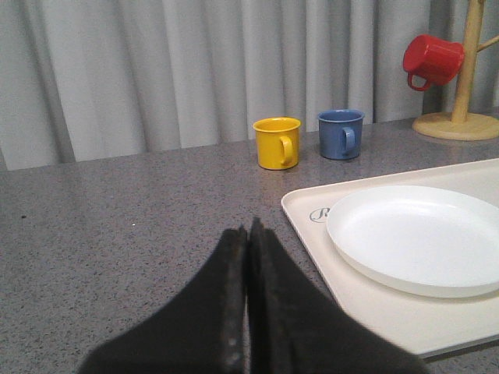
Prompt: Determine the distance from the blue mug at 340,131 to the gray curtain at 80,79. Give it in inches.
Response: approx 18.5 inches

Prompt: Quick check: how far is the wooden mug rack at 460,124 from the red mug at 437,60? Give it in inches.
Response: Just about 5.9 inches.

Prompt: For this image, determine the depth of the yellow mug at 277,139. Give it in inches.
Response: Roughly 23.8 inches.

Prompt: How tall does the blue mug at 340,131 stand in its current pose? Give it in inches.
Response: I'd say 2.7 inches.

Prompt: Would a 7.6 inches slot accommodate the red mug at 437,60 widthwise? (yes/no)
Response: yes

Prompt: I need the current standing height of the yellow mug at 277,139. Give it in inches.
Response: I'd say 2.7 inches.

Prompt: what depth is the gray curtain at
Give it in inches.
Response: About 27.4 inches.

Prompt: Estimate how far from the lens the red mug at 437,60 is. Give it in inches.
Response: About 25.7 inches from the camera.

